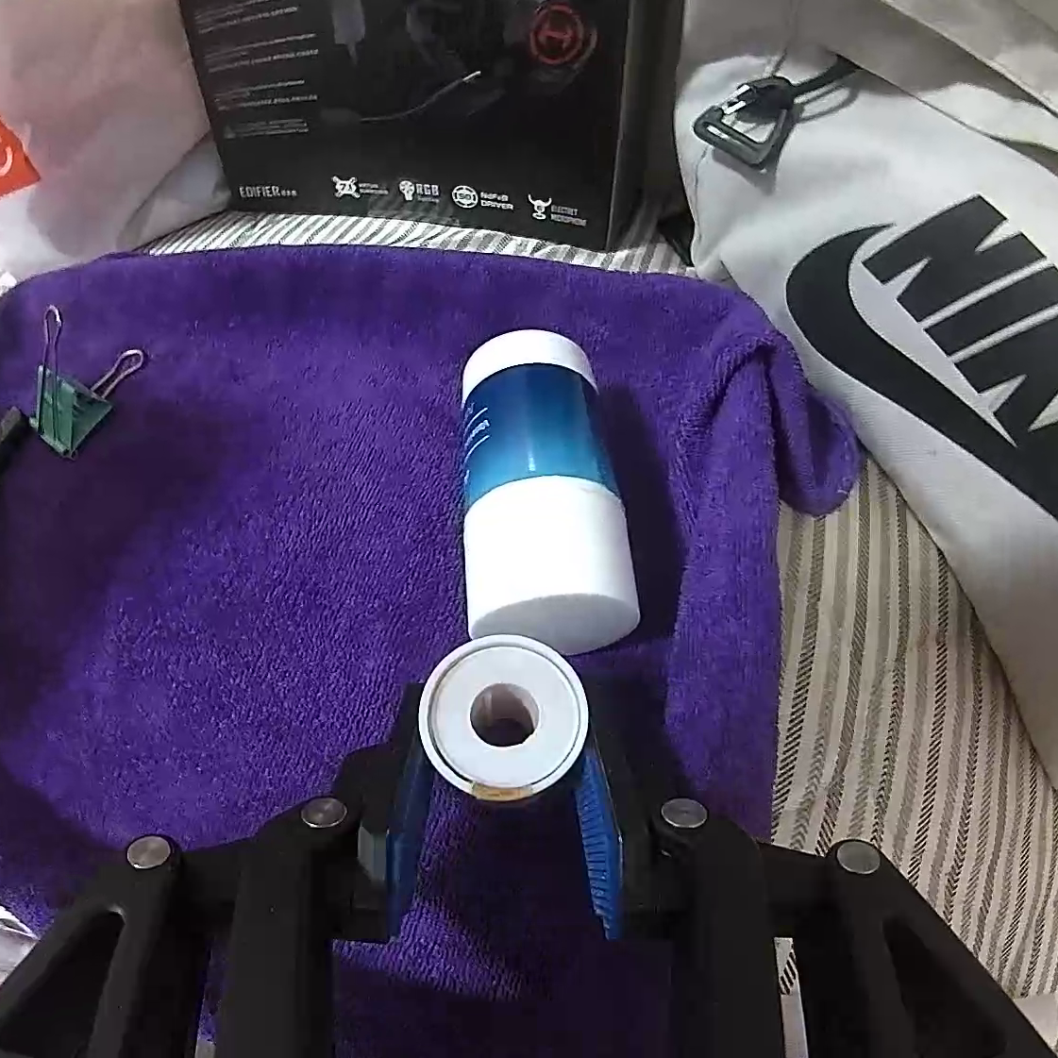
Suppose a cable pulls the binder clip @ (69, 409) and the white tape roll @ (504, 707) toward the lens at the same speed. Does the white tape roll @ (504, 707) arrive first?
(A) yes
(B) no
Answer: (A)
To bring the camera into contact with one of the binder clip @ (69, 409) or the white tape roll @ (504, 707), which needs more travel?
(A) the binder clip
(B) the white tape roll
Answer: (A)
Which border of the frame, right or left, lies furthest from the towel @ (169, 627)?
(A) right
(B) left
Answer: (A)
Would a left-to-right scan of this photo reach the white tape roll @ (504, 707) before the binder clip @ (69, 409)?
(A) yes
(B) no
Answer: (B)
